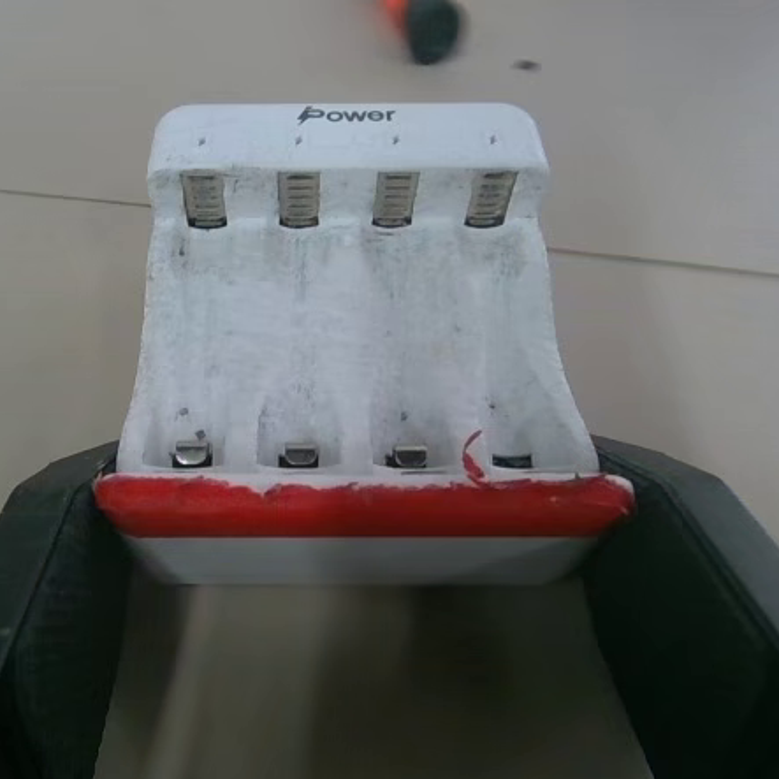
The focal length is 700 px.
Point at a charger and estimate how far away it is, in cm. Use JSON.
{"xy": [350, 336], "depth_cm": 9.3}
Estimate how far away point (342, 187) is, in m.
0.094
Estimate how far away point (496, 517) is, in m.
0.073
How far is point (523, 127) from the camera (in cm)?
9.6
